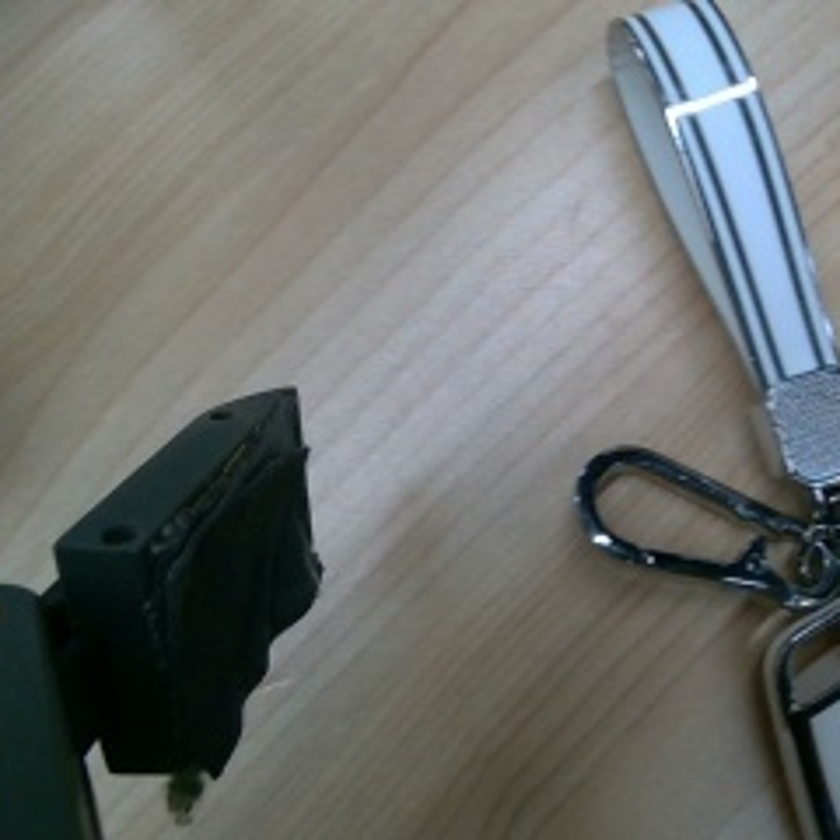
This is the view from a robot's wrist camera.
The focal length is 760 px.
Operator: how long is the metal clip at (747, 572) actually, not in the image
(Unit: inches)
Robot: 1.8 in
Operator: Tell me how wide the metal clip at (747, 572) is. (Unit: inches)
Robot: 0.6 in
Operator: From where this photo was taken, how far away is the metal clip at (747, 572)? (Unit: inches)
Robot: 4.8 in
